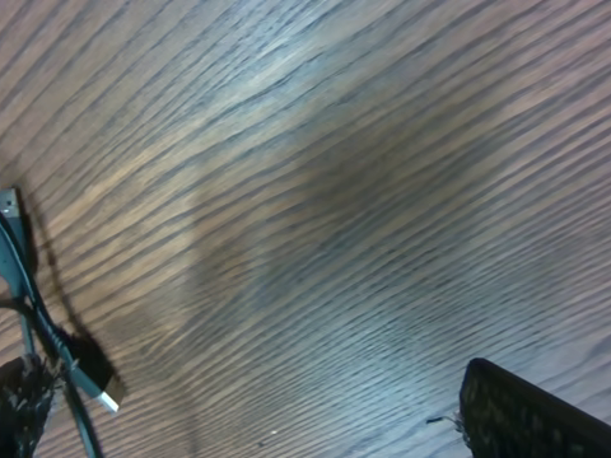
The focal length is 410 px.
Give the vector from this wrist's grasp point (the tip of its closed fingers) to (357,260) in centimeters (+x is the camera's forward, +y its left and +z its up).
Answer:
(7.8, -3.1, 2.2)

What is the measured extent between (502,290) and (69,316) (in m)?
0.193

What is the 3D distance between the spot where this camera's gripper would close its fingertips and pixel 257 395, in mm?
109

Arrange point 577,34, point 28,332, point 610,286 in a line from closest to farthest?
point 577,34, point 610,286, point 28,332

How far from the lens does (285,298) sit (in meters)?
0.179

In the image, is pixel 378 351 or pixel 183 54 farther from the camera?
pixel 378 351

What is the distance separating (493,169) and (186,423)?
0.179 m

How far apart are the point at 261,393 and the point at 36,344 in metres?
0.116

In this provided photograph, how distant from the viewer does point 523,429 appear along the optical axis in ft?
0.262

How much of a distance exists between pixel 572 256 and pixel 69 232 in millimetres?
208

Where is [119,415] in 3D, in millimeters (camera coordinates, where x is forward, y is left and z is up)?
(202, 96, -96)

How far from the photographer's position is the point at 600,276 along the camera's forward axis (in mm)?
168

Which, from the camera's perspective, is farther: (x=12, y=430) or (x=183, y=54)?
(x=183, y=54)

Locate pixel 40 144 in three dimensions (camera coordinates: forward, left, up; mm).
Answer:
(167, 115, 37)

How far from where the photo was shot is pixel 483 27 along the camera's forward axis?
0.147m

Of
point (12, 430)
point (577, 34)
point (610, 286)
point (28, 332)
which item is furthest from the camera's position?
point (28, 332)

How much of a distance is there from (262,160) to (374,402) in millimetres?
119

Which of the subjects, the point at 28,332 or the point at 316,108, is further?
the point at 28,332

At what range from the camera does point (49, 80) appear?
0.523ft

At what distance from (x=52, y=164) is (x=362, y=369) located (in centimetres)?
16.3

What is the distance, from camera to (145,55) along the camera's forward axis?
0.509 feet

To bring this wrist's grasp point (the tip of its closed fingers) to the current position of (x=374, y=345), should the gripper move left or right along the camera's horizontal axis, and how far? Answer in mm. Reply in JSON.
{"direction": "right", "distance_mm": 40}

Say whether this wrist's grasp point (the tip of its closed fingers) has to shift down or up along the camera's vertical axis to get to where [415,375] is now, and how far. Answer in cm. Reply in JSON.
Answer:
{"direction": "down", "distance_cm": 2.9}

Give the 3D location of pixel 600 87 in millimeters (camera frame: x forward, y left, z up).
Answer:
(151, -100, 48)

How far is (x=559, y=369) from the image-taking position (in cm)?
18.0

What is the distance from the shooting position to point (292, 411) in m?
0.194

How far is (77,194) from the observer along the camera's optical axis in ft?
0.564
